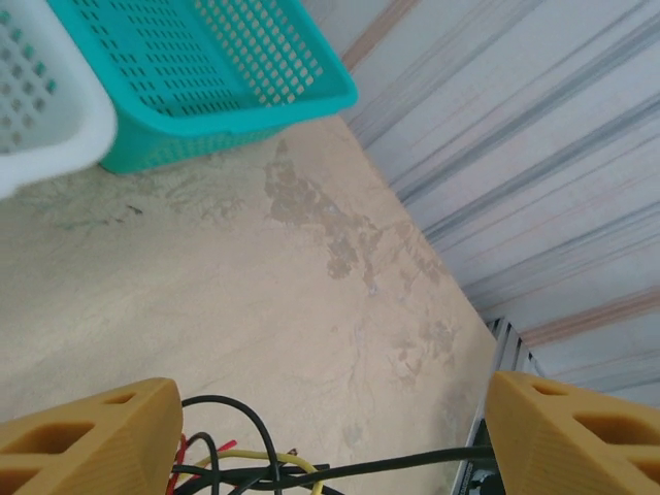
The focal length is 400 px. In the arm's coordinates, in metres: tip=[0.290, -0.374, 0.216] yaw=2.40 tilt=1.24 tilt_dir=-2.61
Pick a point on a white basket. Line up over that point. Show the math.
White basket: pixel (58, 119)
Spot straight below the gripper: (89, 483)
Gap right in the image ≈ -0.091 m
Gap up in the image ≈ 0.142 m
Image right, in the arm's axes = (cos(yaw), sin(yaw)) = (cos(2.40), sin(2.40)) = (-0.737, 0.675)
Image up, in the arm's axes = (-sin(yaw), cos(yaw)) = (-0.675, -0.737)
Move = gap right × image right + gap up × image up = -0.091 × (-0.737, 0.675) + 0.142 × (-0.675, -0.737) = (-0.029, -0.166) m
Target = tip + move = (0.290, -0.374) + (-0.029, -0.166) = (0.261, -0.540) m
Distance to move = √((-0.029)² + (-0.166)²) = 0.169 m
Lined up before moving (within 0.02 m)? 0.169 ≥ 0.02, so no
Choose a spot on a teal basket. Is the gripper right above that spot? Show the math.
Teal basket: pixel (202, 76)
Spot straight below the gripper: (89, 483)
Gap right in the image ≈ -0.024 m, ignoring height (the point only appears right of the landing spot because of the viewpoint)
Gap up in the image ≈ 0.365 m
Image right, in the arm's axes = (cos(yaw), sin(yaw)) = (cos(2.40), sin(2.40)) = (-0.737, 0.675)
Image up, in the arm's axes = (-sin(yaw), cos(yaw)) = (-0.675, -0.737)
Move = gap right × image right + gap up × image up = -0.024 × (-0.737, 0.675) + 0.365 × (-0.675, -0.737) = (-0.229, -0.285) m
Target = tip + move = (0.290, -0.374) + (-0.229, -0.285) = (0.061, -0.659) m
Distance to move = √((-0.229)² + (-0.285)²) = 0.366 m
Lined up (within 0.02 m)? 0.366 ≥ 0.02, so no
